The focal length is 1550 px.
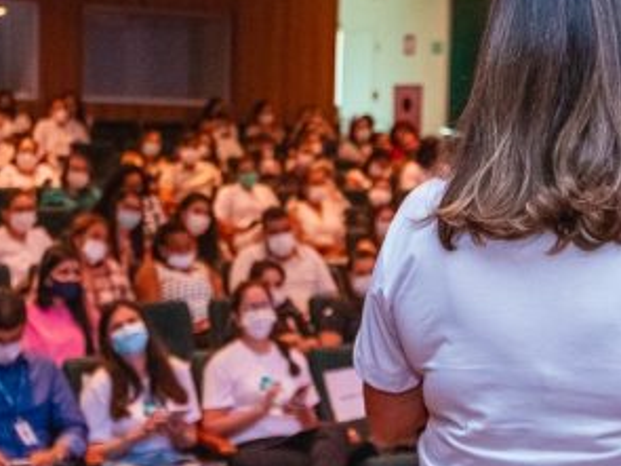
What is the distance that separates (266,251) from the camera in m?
7.16

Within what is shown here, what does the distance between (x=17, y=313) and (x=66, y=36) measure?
9661 mm

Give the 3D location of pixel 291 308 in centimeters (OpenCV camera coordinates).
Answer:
(-7, 30, 618)

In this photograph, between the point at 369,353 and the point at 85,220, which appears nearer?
the point at 369,353

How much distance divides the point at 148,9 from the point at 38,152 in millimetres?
3641

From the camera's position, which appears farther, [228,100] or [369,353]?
[228,100]

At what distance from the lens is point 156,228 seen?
294 inches

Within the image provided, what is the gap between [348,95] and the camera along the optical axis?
17115mm

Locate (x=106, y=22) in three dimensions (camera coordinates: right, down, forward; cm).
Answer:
(-186, -192, 1424)

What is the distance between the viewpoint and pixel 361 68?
17.0m

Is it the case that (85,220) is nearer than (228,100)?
Yes

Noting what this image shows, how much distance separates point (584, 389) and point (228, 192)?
7.92 metres

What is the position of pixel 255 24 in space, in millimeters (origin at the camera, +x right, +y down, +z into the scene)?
(-512, -1959, 14589)

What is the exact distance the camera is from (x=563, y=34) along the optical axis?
1184 mm

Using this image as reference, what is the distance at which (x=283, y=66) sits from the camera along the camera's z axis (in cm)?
1473

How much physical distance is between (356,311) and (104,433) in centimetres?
205

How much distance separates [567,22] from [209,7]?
44.1ft

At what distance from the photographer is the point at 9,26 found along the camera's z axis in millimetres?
13871

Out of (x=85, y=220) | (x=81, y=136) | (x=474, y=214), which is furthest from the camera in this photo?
(x=81, y=136)

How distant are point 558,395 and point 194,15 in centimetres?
1360

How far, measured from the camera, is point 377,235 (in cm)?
809

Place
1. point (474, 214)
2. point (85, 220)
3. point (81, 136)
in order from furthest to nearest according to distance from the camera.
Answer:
point (81, 136) > point (85, 220) > point (474, 214)

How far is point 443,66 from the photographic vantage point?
50.6 feet
